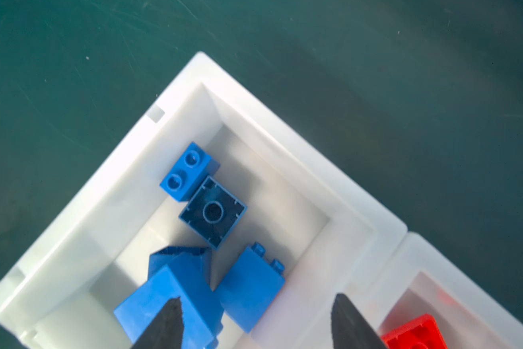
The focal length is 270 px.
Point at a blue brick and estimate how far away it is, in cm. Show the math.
Location: (195, 166)
Endpoints: (172, 196), (206, 153)
Size in the image = √((206 - 172)² + (196 - 153)²) = 55 px
True size ≈ 3.0 cm
Distance from the camera = focal length × true size / size in the image = 270 × 3.0 / 55 = 14.7 cm
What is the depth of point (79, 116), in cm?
20.7
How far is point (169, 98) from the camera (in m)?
0.124
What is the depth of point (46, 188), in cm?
20.0
